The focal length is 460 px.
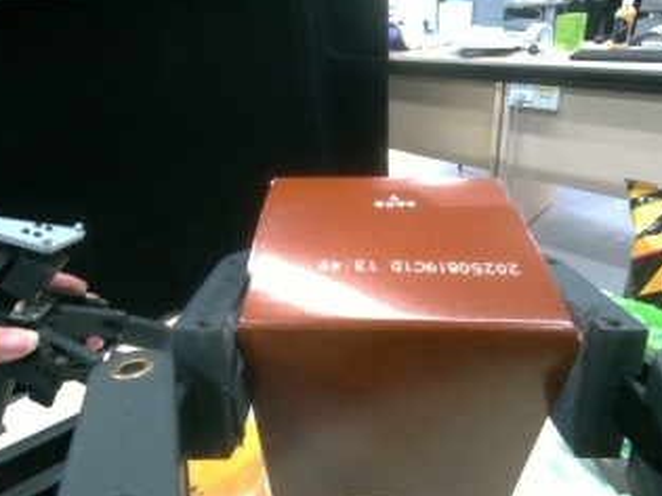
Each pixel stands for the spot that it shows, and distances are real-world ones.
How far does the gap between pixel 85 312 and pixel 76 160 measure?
962 mm

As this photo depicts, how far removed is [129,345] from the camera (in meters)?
0.372

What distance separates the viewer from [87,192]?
1193 millimetres

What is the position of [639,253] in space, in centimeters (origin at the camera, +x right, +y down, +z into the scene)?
(22.9, 0.4, 32.8)

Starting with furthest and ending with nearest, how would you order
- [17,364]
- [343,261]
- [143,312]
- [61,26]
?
[143,312] > [61,26] > [17,364] > [343,261]

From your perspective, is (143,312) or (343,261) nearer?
(343,261)

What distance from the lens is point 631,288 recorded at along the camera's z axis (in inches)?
13.24

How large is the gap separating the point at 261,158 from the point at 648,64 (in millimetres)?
1198

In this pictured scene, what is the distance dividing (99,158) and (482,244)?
4.228ft

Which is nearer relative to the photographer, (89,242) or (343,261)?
(343,261)

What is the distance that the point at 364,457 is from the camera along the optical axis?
0.293 ft

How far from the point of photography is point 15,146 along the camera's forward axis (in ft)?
3.489

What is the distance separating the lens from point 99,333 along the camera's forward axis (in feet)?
1.174

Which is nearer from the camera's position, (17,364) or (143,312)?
(17,364)

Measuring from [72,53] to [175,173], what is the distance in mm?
384

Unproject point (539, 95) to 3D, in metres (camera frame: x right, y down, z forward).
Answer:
(0.702, -0.513, 1.510)

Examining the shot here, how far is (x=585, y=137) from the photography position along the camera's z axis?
4.843ft

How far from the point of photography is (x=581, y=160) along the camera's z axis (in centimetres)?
151.7

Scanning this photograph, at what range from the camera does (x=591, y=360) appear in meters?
0.071

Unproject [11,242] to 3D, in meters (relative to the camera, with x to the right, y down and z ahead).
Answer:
(-0.201, -0.003, 0.293)

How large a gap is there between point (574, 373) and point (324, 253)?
0.047 meters

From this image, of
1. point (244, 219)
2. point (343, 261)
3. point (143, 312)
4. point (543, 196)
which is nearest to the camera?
point (343, 261)

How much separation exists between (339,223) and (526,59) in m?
1.675
